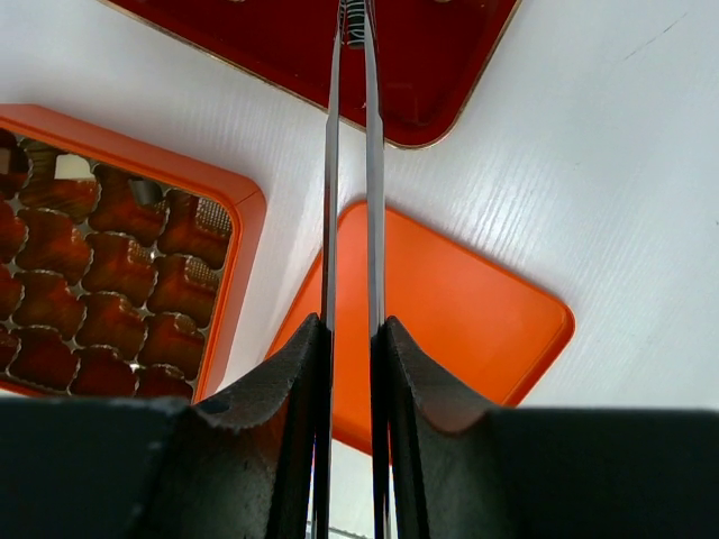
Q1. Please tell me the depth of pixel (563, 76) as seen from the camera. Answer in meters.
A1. The depth is 0.261m.

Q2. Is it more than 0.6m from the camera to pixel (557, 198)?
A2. No.

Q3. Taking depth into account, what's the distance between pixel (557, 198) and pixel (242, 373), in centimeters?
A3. About 26.6cm apart.

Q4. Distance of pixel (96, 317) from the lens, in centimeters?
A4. Pixel (96, 317) sits about 30.6cm away.

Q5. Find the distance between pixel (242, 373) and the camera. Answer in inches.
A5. 13.8in from the camera.

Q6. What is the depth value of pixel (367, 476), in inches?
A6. 14.9in.

